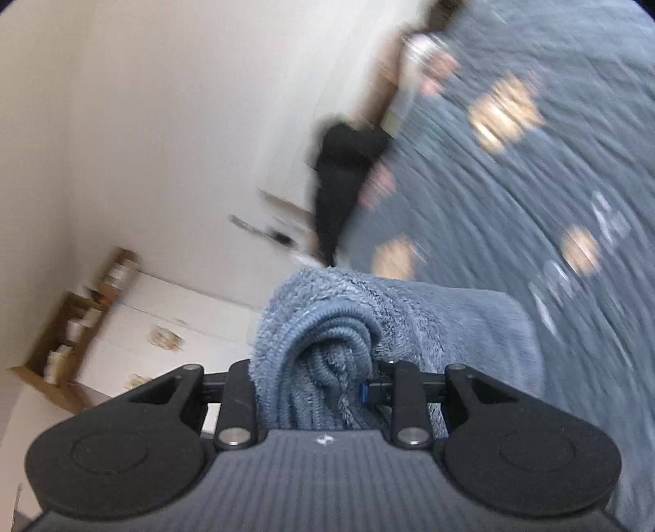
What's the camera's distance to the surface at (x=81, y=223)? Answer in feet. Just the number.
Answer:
6.5
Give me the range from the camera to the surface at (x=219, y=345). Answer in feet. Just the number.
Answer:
7.1
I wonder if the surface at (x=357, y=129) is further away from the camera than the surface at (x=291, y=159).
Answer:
No
